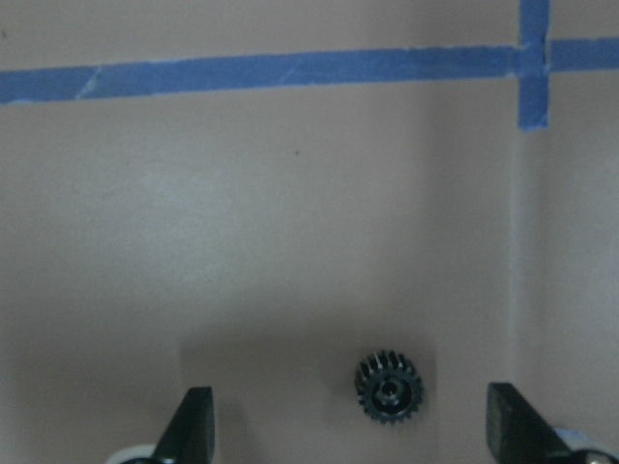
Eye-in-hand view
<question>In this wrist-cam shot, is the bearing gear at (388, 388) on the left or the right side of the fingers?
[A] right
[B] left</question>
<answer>A</answer>
